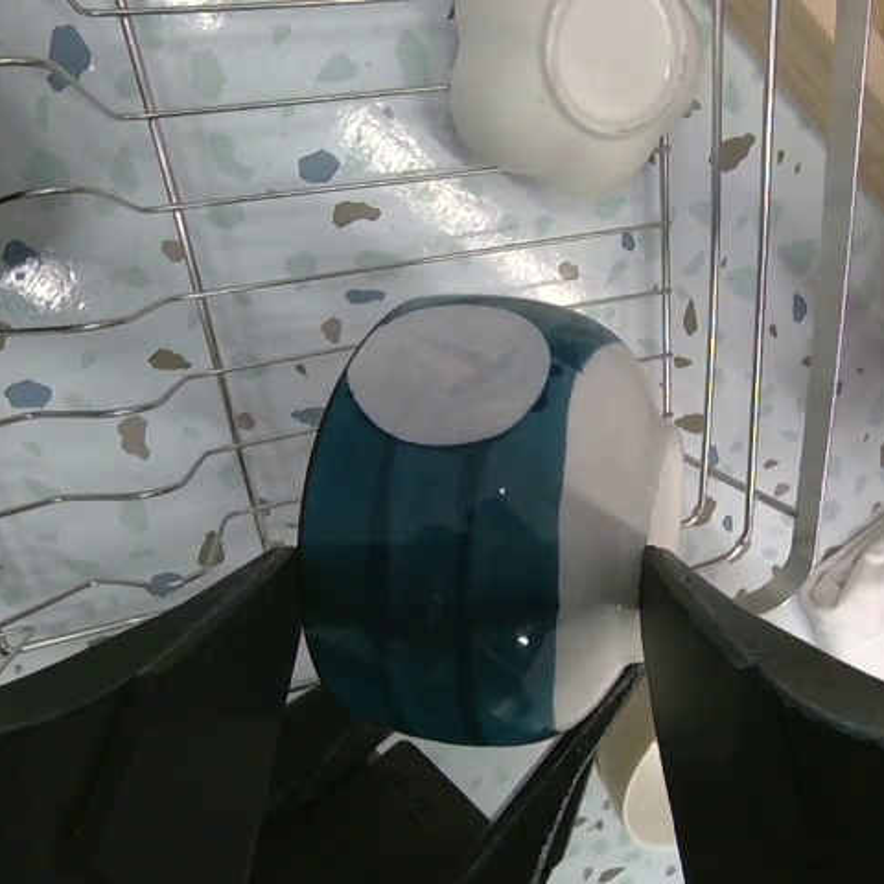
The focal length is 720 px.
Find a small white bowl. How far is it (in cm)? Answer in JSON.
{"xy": [568, 87], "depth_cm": 23.6}
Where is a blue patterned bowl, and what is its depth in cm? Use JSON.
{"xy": [494, 479], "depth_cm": 13.6}
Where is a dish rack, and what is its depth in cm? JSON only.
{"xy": [209, 188], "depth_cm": 27.2}
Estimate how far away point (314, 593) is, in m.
0.141
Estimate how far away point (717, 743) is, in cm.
9.4
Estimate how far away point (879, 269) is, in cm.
38.3
